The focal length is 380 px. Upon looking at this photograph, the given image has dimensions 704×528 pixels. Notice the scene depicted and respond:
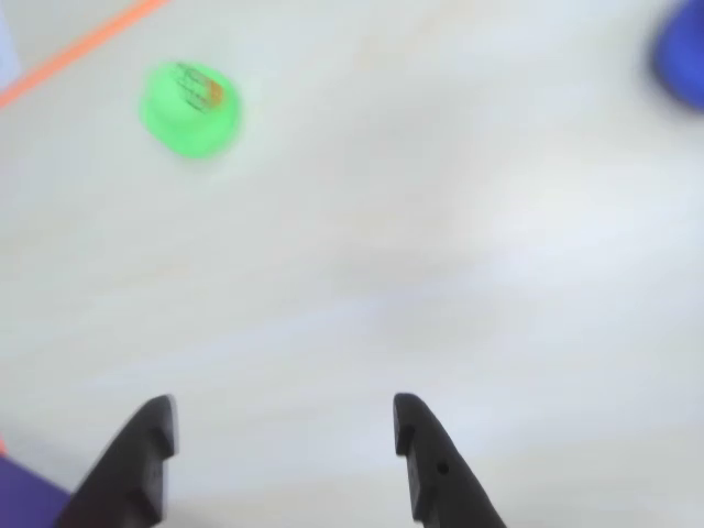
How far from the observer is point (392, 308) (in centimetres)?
22.3

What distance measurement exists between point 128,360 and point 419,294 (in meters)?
0.20

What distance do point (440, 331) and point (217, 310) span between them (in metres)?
0.14

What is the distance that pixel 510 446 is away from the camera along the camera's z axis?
0.666 ft

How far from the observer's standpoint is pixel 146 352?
265 mm

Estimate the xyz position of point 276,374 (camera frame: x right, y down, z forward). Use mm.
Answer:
(-28, 54, 242)

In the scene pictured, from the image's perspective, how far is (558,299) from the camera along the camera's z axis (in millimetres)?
202

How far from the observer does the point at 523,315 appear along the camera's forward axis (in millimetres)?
206

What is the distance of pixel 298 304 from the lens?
23.8 cm

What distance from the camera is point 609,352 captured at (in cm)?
19.4

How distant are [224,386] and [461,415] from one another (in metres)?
0.15

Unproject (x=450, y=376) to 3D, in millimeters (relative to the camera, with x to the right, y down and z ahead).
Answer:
(72, 49, 214)

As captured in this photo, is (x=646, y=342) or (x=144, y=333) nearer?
(x=646, y=342)

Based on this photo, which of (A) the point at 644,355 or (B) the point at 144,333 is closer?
(A) the point at 644,355

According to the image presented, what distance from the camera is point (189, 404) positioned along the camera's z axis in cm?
25.6

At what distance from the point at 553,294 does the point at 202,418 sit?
22.3 centimetres

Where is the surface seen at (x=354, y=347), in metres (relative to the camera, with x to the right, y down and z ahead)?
(0.020, 0.035, 0.229)

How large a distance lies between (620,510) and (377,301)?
159mm

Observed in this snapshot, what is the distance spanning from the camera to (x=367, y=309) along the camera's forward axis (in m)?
0.23

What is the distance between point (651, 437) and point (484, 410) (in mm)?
78
